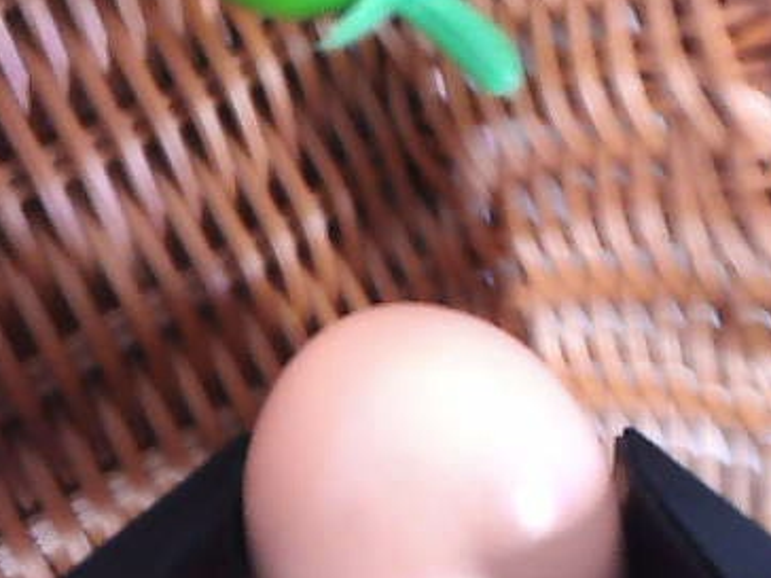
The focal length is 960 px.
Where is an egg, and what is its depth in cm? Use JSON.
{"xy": [433, 502], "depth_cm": 8.9}
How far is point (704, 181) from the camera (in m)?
0.121
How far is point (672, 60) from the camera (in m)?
0.115
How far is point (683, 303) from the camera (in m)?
0.132
